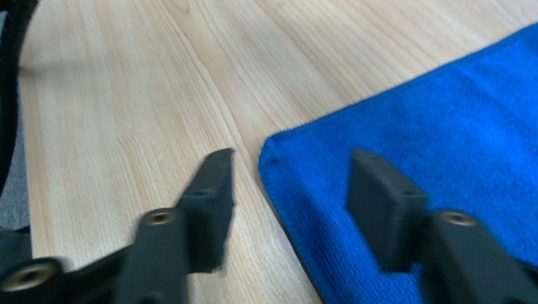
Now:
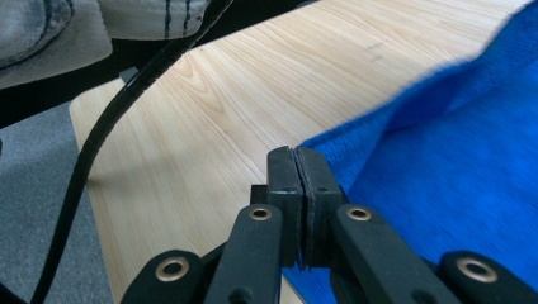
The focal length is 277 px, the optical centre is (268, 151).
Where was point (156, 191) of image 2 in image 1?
[95, 89]
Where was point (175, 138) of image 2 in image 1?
[127, 34]
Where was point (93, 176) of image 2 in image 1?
[26, 62]
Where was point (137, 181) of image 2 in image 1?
[76, 75]
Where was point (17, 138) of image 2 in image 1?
out of view
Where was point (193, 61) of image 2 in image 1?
out of view
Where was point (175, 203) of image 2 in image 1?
[113, 103]
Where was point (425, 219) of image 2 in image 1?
hidden
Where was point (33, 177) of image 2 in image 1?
hidden
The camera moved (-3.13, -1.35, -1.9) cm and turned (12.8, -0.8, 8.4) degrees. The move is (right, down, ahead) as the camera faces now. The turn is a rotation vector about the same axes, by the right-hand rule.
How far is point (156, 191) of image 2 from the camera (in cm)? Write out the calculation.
In image 1: (95, 89)
Lens distortion: small
Corrected for the turn = (95, 89) rotated by (-12.8, 0.8, -8.4) degrees = (100, 177)
Parallax in x = 100 - 156 = -56 px
Pixels from centre = 100 - 268 = -168 px
Depth = (focal length · move right - pixels from centre · move ahead) / parallax = (277 · (-3.13) - (-168) · (-1.9)) / (-56) = (-867.01 - 319.2) / (-56) = -1186.21 / (-56) = 21.2 cm
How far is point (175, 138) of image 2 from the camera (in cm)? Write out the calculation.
In image 1: (127, 34)
Lens distortion: small
Corrected for the turn = (127, 34) rotated by (-12.8, 0.8, -8.4) degrees = (129, 122)
Parallax in x = 129 - 175 = -46 px
Pixels from centre = 129 - 268 = -139 px
Depth = (focal length · move right - pixels from centre · move ahead) / parallax = (277 · (-3.13) - (-139) · (-1.9)) / (-46) = (-867.01 - 264.1) / (-46) = -1131.11 / (-46) = 24.6 cm
